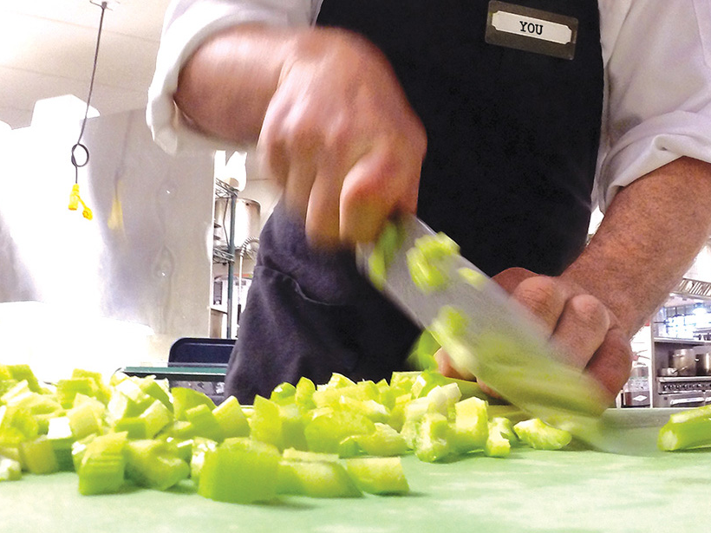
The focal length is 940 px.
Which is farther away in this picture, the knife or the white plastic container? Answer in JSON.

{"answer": "white plastic container"}

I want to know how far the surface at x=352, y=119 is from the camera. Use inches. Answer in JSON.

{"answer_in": 20.4}

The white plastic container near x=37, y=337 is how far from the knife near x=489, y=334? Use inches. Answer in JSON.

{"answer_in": 54.0}

